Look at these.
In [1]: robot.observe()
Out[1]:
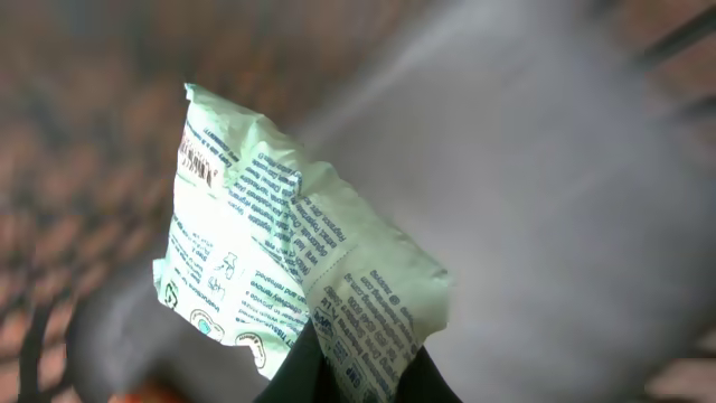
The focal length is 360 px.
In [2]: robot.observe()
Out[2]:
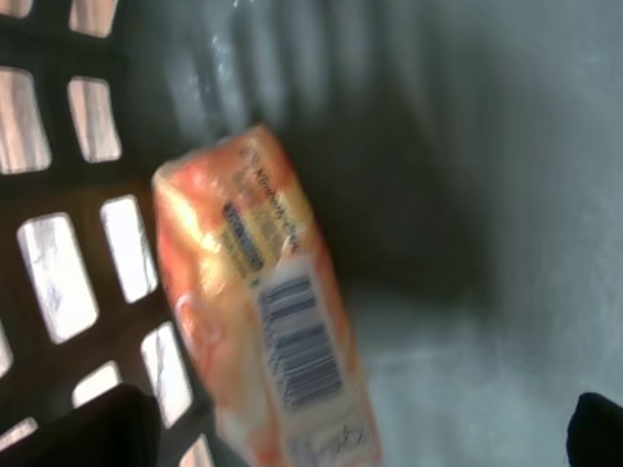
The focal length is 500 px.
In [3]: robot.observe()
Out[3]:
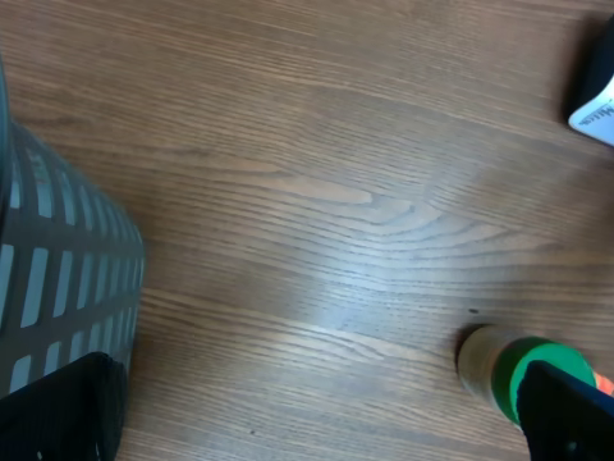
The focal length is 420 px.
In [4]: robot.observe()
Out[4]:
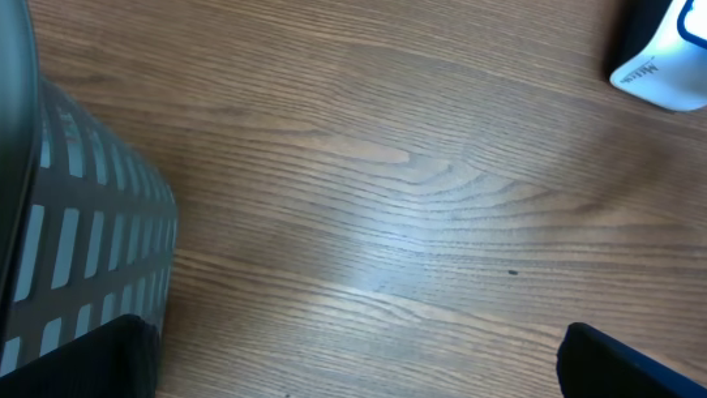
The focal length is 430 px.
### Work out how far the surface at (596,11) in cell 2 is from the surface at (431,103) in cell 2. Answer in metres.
0.049 metres

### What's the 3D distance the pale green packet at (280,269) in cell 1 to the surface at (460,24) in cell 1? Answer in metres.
0.197 metres

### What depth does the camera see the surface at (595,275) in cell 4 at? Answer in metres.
0.379 metres

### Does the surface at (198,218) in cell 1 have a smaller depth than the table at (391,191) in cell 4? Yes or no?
yes

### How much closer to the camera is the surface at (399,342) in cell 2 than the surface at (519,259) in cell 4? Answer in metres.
0.221 metres

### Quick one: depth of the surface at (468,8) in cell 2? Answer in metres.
0.133 metres

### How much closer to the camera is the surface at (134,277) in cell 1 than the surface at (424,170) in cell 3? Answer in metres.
0.156 metres

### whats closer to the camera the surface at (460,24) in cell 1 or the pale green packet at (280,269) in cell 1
the pale green packet at (280,269) in cell 1

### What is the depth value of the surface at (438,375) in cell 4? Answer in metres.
0.358 metres

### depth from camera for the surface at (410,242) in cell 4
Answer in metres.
0.363 metres

